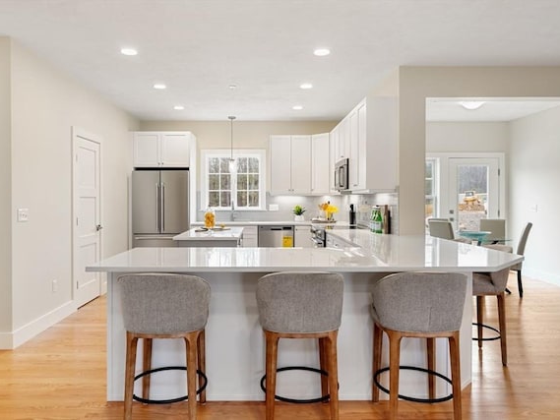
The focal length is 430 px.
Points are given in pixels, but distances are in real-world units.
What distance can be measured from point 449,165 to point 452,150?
256mm

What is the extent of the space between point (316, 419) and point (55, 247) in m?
3.24

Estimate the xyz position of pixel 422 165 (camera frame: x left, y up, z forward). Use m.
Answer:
(-1.44, 0.45, 4.40)

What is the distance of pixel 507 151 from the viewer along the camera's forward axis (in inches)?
295

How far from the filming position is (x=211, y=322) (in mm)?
2652

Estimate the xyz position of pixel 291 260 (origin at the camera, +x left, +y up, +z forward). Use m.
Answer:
(-0.07, -0.30, 2.58)

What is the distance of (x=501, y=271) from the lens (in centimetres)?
319

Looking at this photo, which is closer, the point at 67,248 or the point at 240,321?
the point at 240,321

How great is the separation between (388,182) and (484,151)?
155 inches

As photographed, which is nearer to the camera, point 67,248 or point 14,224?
point 14,224

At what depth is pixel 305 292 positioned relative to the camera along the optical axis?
2194mm

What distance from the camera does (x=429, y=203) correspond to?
7602 millimetres

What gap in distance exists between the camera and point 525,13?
3172mm

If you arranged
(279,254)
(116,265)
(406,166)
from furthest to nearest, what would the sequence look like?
(406,166) → (279,254) → (116,265)

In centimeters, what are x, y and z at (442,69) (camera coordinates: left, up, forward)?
(-165, 143, 444)

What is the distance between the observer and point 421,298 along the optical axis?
2.24m

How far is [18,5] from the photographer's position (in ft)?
9.81

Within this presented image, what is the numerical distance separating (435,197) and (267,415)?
6.12 metres

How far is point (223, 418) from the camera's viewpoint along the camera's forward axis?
8.06 ft

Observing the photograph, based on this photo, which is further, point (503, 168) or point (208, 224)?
point (503, 168)

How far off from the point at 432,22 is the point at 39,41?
3233 millimetres

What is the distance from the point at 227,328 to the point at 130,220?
4.39 meters

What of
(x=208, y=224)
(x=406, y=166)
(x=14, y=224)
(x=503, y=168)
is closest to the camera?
(x=14, y=224)
